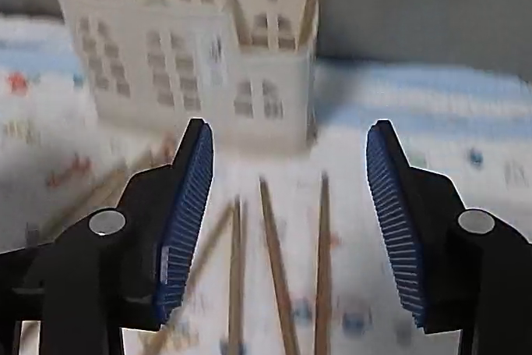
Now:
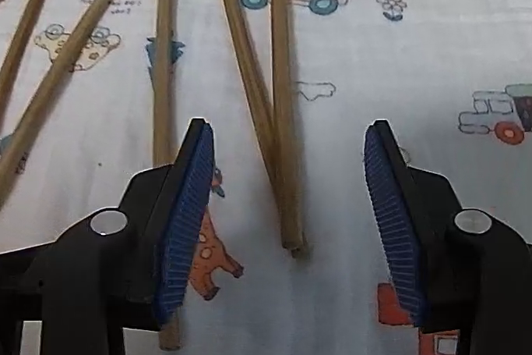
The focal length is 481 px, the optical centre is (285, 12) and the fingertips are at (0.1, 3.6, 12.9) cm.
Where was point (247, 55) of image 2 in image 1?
out of view
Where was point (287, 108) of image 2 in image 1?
out of view
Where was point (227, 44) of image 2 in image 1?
[280, 351]
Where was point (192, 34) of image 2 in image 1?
[254, 340]
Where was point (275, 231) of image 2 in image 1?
out of view
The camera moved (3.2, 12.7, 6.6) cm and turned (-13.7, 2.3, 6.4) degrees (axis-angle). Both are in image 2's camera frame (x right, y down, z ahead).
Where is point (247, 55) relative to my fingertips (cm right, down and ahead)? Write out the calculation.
In image 1: out of view, so can't triangulate
Depth ≈ 20.3 cm
Right of the camera = (x - centre x) * depth / focal length = (247 - 285) * 20.3 / 481 = -1.6 cm
Down from the camera = (y - centre y) * depth / focal length = (55 - 12) * 20.3 / 481 = 1.8 cm
From the fingertips = (right, down, depth) - fingertips = (-1.6, 1.8, 20.3) - (0.1, 3.6, 12.9) = (-1.7, -1.8, 7.4) cm
Between the fingers? no
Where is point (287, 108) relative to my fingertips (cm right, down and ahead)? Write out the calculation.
In image 1: out of view, so can't triangulate
Depth ≈ 18.2 cm
Right of the camera = (x - centre x) * depth / focal length = (287 - 285) * 18.2 / 481 = 0.1 cm
Down from the camera = (y - centre y) * depth / focal length = (108 - 12) * 18.2 / 481 = 3.6 cm
From the fingertips = (right, down, depth) - fingertips = (0.1, 3.6, 18.2) - (0.1, 3.6, 12.9) = (0.0, 0.0, 5.3) cm
Between the fingers? no
